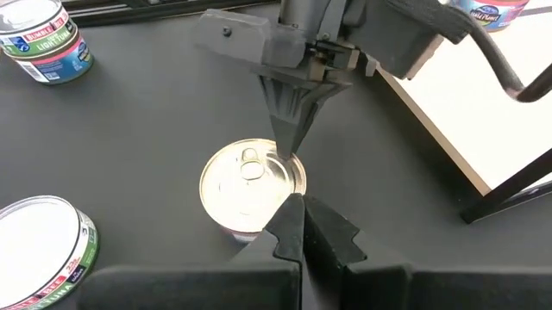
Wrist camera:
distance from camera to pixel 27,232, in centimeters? 21.7 cm
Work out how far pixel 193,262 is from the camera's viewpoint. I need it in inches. 9.2 in
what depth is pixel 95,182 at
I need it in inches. 11.1 in
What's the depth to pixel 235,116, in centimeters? 32.8 cm
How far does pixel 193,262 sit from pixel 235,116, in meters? 0.166 m
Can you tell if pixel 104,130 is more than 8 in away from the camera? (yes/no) yes
